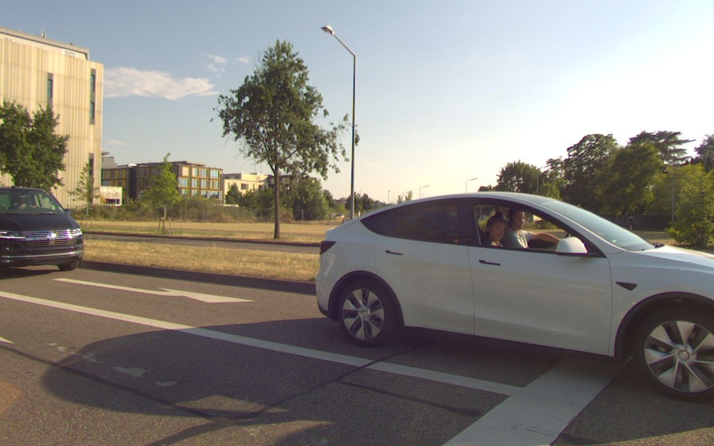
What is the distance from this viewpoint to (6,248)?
10985 millimetres

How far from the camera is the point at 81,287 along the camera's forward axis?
9.70 metres

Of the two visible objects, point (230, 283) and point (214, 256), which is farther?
point (214, 256)

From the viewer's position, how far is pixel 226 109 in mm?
31277

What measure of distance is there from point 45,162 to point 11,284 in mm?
43654

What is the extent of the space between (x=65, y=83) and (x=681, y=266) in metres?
89.3

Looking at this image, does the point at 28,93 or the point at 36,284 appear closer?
the point at 36,284

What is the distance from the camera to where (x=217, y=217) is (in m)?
76.1

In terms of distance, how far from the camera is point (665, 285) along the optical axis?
4188mm

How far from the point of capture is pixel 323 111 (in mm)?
30866

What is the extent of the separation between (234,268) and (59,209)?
493cm

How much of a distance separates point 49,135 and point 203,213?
26.6m

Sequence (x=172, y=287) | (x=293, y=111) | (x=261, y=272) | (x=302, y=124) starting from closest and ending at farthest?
(x=172, y=287)
(x=261, y=272)
(x=302, y=124)
(x=293, y=111)

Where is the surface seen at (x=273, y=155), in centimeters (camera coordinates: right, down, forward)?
(-461, -364, 3002)

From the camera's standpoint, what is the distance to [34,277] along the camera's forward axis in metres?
11.1

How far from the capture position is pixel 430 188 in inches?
224

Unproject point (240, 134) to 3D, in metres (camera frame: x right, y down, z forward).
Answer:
(-6.59, -4.86, 30.56)

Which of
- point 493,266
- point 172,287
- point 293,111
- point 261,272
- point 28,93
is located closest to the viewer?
point 493,266

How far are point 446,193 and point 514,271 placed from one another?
40.9 inches

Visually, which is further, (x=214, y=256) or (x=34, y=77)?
(x=34, y=77)

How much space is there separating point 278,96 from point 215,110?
3.95 metres

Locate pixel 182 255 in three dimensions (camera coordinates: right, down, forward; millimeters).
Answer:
(-4479, 806, 14003)

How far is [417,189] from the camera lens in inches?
225
